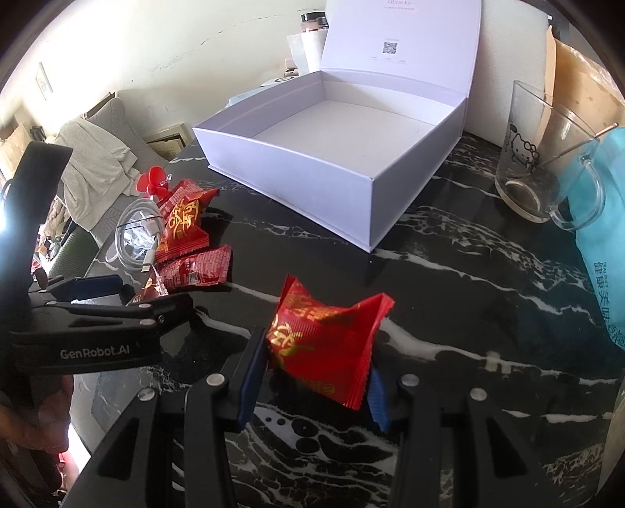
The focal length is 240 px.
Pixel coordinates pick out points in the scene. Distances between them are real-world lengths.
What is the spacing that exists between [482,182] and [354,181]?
16.1 centimetres

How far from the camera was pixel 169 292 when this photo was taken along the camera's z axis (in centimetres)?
16.4

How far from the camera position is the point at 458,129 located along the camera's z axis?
0.193 metres

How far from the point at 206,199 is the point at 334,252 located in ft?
0.395

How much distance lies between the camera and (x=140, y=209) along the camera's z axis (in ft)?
0.615

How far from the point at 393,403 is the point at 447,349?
0.069 m

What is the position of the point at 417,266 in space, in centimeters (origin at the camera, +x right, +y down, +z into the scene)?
(7.0, -0.3, 14.7)

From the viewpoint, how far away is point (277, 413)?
4.48 inches

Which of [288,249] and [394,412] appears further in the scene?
[288,249]

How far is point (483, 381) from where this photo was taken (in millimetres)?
101

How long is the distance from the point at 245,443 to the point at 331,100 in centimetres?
42.2

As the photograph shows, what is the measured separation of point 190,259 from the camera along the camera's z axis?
16.8 cm

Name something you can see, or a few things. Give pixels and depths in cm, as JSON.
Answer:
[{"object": "open white box", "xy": [324, 164], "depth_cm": 12.4}, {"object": "red candy packet", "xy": [326, 344], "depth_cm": 9.5}]

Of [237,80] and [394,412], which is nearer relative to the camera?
[394,412]

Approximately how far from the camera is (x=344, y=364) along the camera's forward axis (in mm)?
94

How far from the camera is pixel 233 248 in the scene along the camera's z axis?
0.589 ft

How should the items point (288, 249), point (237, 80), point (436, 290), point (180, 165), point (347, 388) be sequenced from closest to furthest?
1. point (347, 388)
2. point (436, 290)
3. point (288, 249)
4. point (180, 165)
5. point (237, 80)

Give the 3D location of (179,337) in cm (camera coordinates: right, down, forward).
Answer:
(-9.2, 4.7, 14.6)
